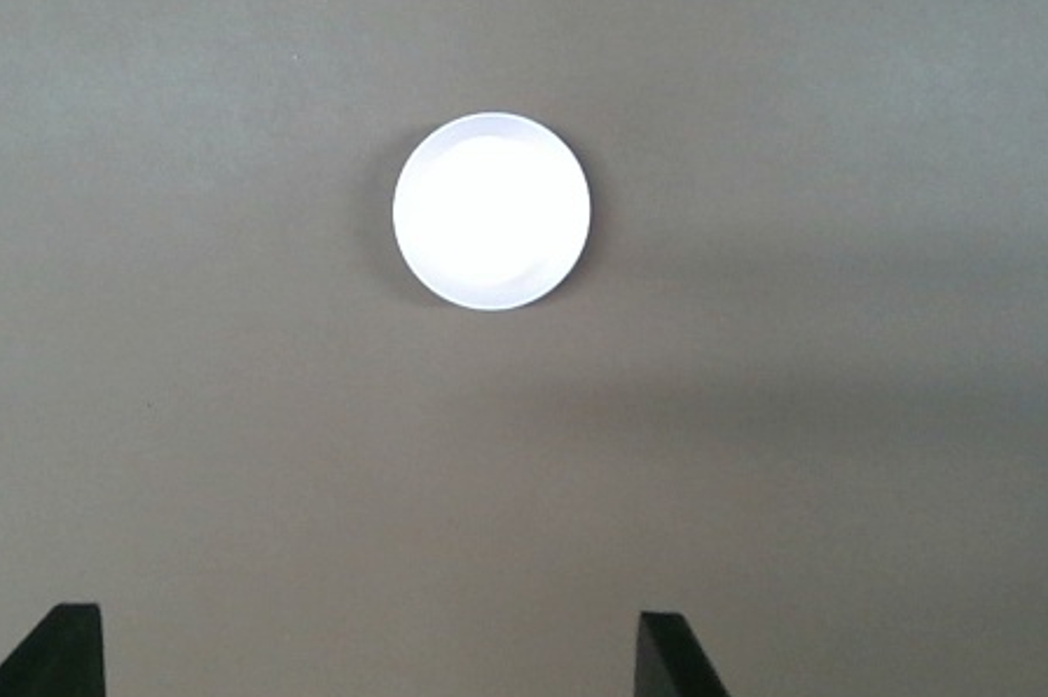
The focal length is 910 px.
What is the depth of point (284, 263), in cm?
61.0
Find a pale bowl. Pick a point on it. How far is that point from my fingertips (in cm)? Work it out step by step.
Where the fingertips would meet: at (371, 663), depth ≈ 16.4 cm
Pale bowl: at (490, 209), depth ≈ 58.7 cm
Ahead = object depth - fingertip depth = 58.7 - 16.4 = 42.3 cm
Right of the fingertips ≈ 5.0 cm
Down from the fingertips ≈ -13.5 cm
Total distance = √(ahead² + right² + down²) = √(42.3² + 5.0² + (-13.5)²) = 44.7 cm
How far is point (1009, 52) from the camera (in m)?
0.56
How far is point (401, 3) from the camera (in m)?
0.58
